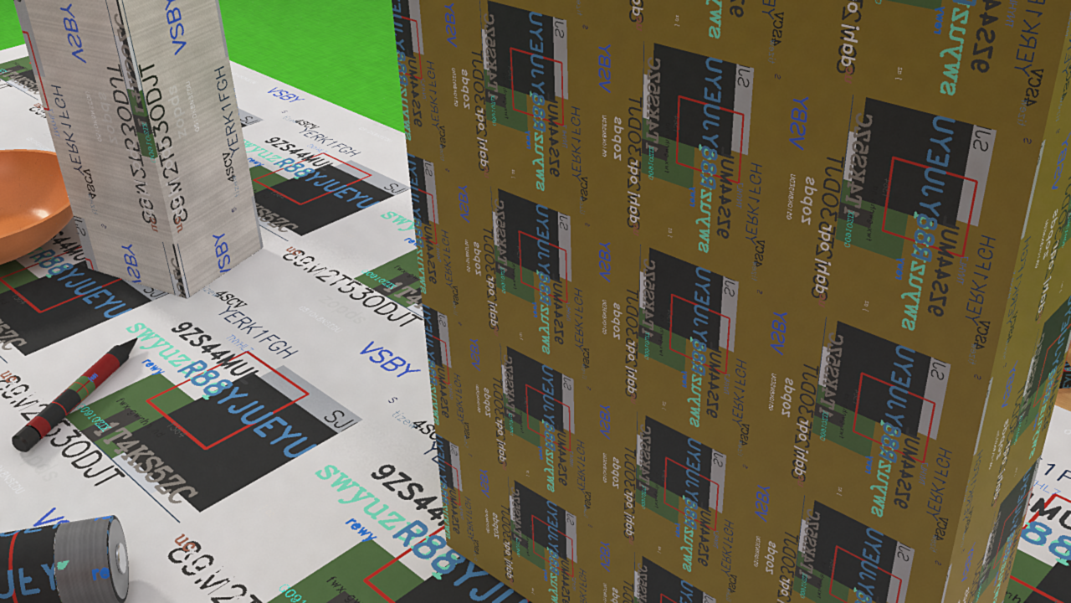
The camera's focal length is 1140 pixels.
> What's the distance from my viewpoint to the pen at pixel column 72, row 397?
Close to 53.3cm.
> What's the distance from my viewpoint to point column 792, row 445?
Close to 29.9cm.
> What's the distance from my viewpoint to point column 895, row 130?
Close to 24.0cm.
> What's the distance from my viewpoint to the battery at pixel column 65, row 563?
Close to 41.1cm.
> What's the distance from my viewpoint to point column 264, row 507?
Close to 47.5cm.
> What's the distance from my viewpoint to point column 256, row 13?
Close to 311.2cm.
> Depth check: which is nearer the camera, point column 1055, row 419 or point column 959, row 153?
Closer: point column 959, row 153
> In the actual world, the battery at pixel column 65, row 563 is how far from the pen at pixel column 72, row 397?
About 14.0cm.
